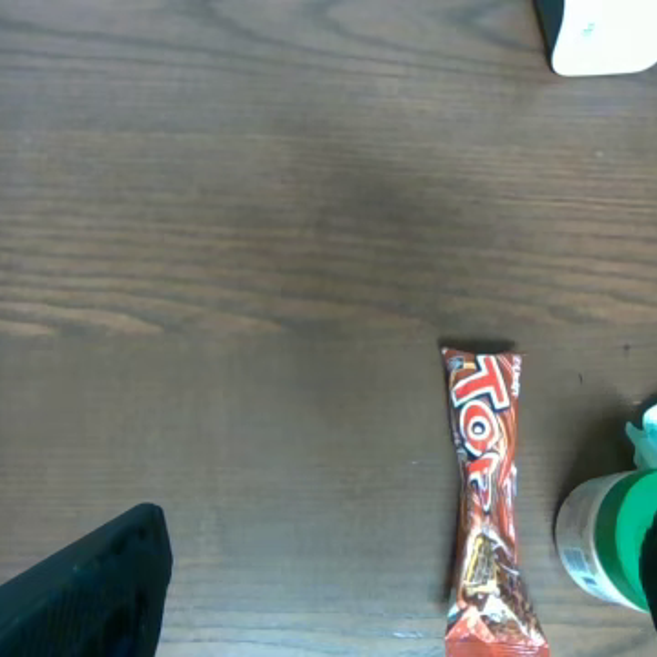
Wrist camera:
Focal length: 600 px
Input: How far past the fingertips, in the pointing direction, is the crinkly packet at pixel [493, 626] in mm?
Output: 126mm
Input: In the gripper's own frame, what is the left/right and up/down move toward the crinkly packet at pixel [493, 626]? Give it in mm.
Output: right by 45mm; down by 188mm
